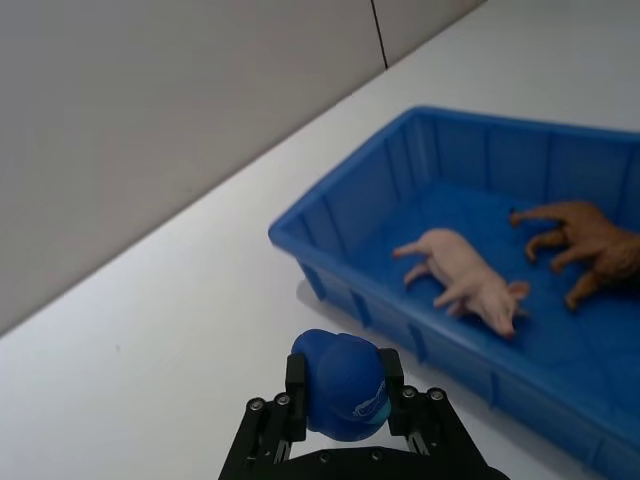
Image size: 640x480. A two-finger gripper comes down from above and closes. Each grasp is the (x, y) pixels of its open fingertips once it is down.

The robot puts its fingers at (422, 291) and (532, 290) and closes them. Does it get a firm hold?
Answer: Yes

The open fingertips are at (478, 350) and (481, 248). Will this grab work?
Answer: No

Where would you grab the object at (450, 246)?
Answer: [[411, 299], [513, 276]]

